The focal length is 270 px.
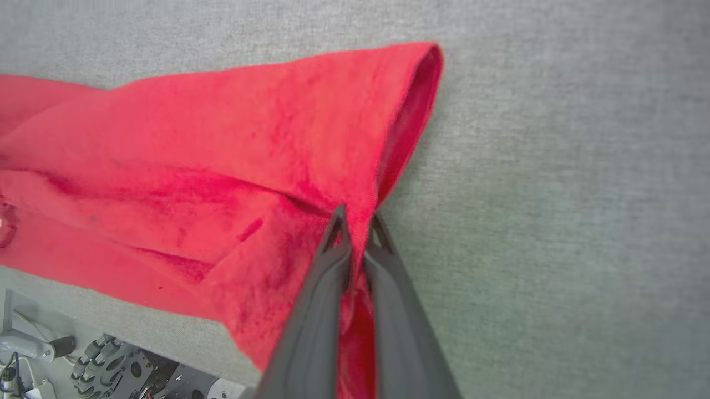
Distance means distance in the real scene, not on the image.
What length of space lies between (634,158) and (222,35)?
187 mm

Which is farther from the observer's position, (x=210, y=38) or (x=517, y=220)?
(x=210, y=38)

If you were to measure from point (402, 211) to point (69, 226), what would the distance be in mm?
206

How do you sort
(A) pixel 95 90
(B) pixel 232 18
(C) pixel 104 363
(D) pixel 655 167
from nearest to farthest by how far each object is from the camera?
1. (D) pixel 655 167
2. (B) pixel 232 18
3. (A) pixel 95 90
4. (C) pixel 104 363

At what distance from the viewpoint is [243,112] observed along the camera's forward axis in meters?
0.12

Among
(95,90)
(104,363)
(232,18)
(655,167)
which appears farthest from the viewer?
(104,363)

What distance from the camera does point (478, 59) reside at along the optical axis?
10.7 cm

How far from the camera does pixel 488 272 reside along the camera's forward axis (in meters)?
0.11

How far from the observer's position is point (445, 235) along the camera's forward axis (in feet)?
0.37

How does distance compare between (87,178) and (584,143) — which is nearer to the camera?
(584,143)

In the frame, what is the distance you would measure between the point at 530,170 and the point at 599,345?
0.07 meters

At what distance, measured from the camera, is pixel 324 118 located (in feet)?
0.34

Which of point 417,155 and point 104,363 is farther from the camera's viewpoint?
point 104,363

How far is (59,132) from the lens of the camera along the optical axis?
5.80 inches

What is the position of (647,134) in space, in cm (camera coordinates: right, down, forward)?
(10.7, -2.2, 9.4)

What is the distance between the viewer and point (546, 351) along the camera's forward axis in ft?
0.35

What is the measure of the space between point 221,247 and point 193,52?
10.3 centimetres

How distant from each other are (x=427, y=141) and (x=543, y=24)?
0.06 meters

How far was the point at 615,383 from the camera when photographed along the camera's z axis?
0.330 feet

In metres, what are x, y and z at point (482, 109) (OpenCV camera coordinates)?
(0.051, -0.035, 0.107)

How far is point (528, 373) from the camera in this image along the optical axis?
10.9 centimetres

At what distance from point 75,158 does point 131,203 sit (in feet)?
0.16

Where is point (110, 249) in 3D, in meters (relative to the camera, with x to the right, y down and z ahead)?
(-0.146, 0.032, 0.157)
